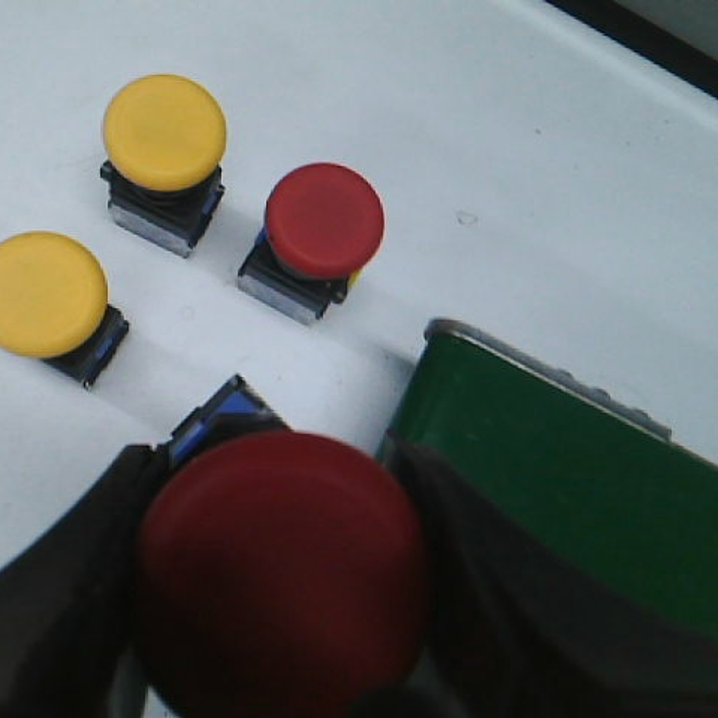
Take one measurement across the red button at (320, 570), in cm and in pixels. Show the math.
Actual size ≈ 3.8 cm
Edges: (135, 570), (425, 570)
Size in the image = 425 − 135 = 290 px
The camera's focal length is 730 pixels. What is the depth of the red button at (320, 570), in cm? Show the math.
Distance = focal length × actual size ÷ size in the image = 730 × 3.8 ÷ 290 = 9.6 cm
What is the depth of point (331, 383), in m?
0.296
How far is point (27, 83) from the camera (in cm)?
30.6
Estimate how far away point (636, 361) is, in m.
0.316
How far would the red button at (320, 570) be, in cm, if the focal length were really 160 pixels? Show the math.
Distance = focal length × actual size ÷ size in the image = 160 × 3.8 ÷ 290 = 2.1 cm
